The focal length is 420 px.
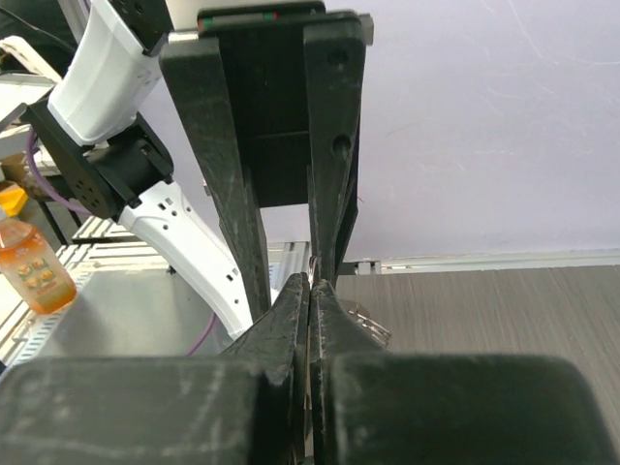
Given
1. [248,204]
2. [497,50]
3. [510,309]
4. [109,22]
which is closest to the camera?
[248,204]

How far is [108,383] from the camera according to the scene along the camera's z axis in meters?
0.03

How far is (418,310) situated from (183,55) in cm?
57.4

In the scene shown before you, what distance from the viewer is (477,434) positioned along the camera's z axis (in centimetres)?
3.1

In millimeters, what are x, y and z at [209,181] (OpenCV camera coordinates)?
(-39, -20, 166)

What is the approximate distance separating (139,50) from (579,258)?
28.69 inches

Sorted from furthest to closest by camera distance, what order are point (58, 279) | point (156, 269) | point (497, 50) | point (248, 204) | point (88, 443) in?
1. point (156, 269)
2. point (58, 279)
3. point (497, 50)
4. point (248, 204)
5. point (88, 443)

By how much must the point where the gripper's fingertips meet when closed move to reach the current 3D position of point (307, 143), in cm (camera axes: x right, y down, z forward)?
(-0.1, -5.9, 3.5)

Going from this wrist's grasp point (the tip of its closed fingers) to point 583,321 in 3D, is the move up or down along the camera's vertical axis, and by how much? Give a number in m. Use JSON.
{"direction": "down", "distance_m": 0.107}

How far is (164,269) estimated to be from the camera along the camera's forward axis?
80.8cm

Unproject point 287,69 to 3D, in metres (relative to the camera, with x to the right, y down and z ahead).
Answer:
(-0.008, -0.061, 0.158)

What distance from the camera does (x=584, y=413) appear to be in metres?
0.03

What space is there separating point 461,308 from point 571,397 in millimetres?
646

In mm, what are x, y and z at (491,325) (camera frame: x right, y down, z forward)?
(265, 135, 602)

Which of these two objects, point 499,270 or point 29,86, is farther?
point 499,270

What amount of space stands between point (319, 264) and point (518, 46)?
1.788 ft

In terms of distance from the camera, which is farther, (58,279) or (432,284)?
(58,279)

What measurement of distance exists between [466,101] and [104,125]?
1.591 ft

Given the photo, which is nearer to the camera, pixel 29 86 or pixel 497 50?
pixel 29 86

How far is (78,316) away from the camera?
73.8 cm

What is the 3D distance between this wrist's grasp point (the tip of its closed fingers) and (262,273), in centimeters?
3.0

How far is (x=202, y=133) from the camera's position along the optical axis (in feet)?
0.51

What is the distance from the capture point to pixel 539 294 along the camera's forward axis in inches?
24.90

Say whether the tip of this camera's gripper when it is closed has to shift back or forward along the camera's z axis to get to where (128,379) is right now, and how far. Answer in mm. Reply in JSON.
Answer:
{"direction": "back", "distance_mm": 115}

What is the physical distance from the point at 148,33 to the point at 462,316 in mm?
547

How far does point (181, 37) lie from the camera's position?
148 millimetres

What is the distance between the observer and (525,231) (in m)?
0.74
